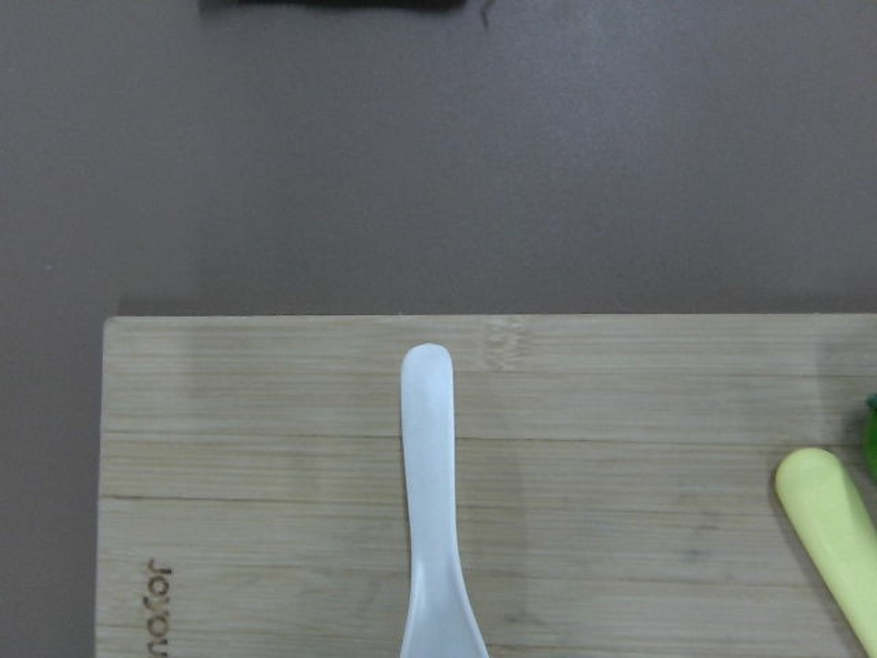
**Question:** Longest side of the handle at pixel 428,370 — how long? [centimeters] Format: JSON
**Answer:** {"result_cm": 7.2}

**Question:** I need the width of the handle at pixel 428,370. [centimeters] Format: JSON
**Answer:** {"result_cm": 1.5}

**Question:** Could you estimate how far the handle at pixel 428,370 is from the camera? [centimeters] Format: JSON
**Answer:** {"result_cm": 20.4}

